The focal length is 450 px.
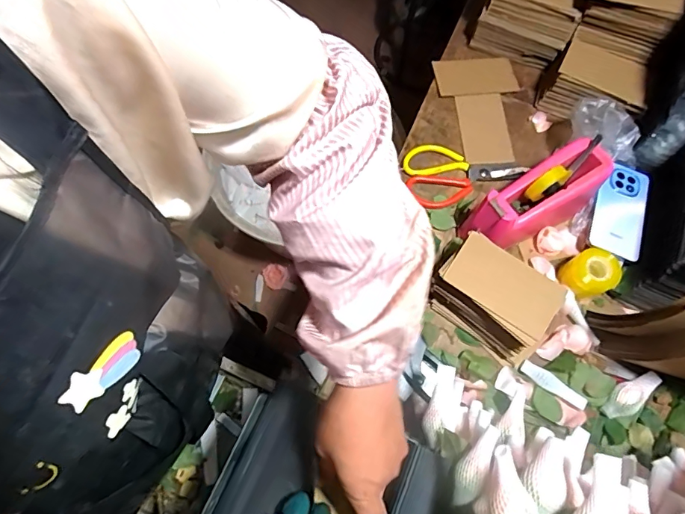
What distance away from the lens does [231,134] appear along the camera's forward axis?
11.84 inches

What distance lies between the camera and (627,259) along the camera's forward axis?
638 millimetres

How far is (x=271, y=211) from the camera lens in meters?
0.34

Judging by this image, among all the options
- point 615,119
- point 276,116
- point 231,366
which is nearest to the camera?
point 276,116

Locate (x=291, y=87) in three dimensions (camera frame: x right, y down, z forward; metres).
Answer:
(-0.031, -0.103, 0.273)

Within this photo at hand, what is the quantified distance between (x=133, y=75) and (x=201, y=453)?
483mm

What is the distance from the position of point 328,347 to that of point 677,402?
1.802 feet

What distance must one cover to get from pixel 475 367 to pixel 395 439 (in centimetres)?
28.2

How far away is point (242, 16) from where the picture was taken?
259 millimetres

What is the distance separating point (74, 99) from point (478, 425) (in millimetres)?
448

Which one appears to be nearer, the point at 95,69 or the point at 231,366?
the point at 95,69

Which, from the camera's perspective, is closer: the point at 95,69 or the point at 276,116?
the point at 95,69

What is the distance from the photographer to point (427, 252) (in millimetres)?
345

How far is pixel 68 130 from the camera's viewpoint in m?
0.21

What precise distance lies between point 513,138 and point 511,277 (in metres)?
0.30

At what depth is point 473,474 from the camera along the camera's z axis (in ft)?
1.41

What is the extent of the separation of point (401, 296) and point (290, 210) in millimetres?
102

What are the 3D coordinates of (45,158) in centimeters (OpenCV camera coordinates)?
(-13.6, -4.5, 20.7)

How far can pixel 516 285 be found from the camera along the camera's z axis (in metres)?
0.58

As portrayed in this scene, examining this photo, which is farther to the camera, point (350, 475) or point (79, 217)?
point (350, 475)

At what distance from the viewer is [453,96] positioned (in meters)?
0.75

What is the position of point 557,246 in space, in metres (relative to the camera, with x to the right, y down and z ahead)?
(0.321, -0.016, 0.668)

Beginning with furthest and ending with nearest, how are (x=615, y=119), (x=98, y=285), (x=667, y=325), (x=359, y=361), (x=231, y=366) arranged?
(x=615, y=119)
(x=231, y=366)
(x=667, y=325)
(x=359, y=361)
(x=98, y=285)
